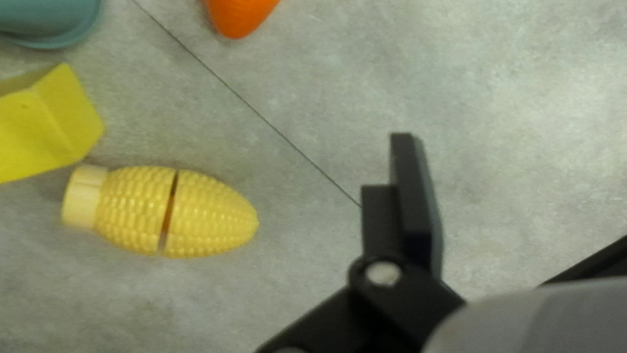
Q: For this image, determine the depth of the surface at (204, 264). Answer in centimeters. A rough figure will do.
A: around 32cm
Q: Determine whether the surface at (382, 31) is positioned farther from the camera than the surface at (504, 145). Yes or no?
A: no
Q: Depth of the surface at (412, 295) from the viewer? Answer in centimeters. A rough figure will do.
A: around 10cm
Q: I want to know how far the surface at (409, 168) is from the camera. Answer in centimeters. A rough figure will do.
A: around 13cm
